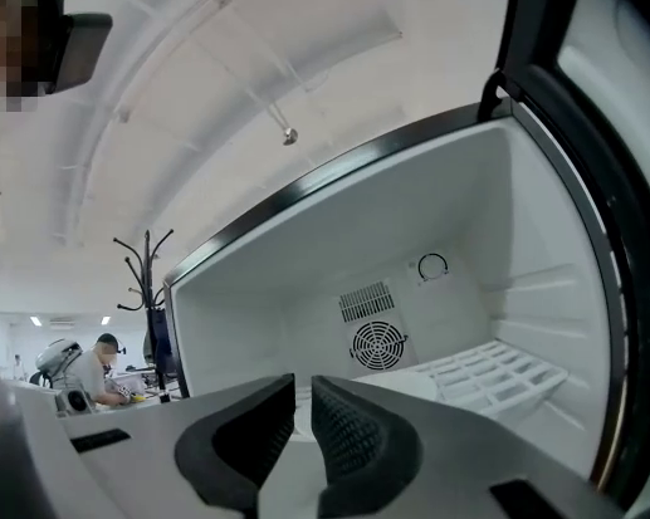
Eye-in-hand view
Locate a coat rack and estimate the distance from the camera (cm).

(145, 285), 70.4 cm

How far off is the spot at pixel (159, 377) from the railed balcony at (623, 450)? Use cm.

This photo doesn't show any railed balcony.

